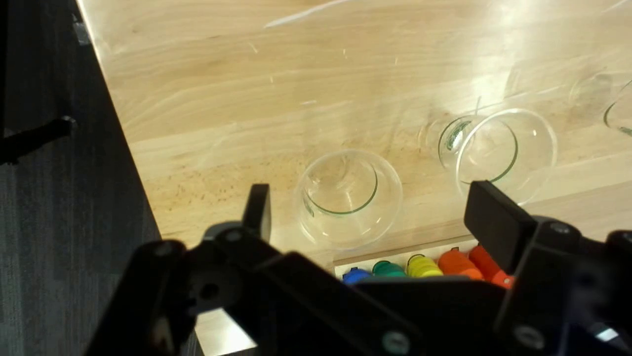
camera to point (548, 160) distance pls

0.419 meters

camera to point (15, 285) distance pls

1.254 meters

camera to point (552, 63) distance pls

0.389 meters

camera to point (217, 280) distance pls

0.111 meters

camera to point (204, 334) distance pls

0.438 meters

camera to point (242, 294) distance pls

0.115 meters

